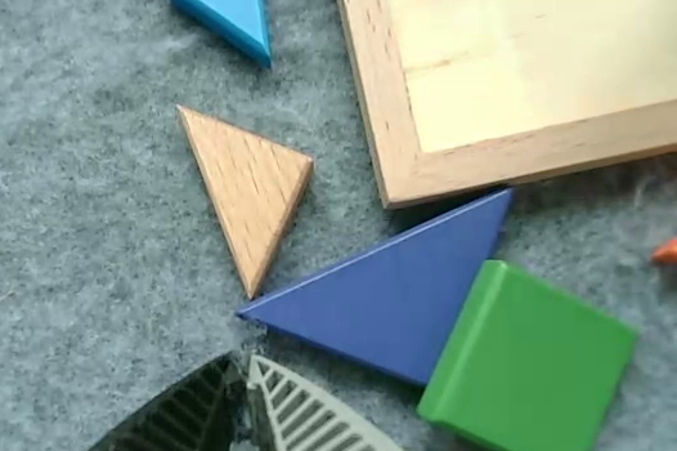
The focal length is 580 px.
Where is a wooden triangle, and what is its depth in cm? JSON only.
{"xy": [249, 190], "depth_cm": 13.2}
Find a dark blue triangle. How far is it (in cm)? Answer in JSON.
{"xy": [394, 294], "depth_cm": 12.6}
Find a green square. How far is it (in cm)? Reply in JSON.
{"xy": [525, 366], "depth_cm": 11.8}
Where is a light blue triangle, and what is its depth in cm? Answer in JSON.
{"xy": [220, 4], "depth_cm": 13.6}
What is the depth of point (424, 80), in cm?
13.5
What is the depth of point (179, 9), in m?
0.14
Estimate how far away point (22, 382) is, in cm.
14.1
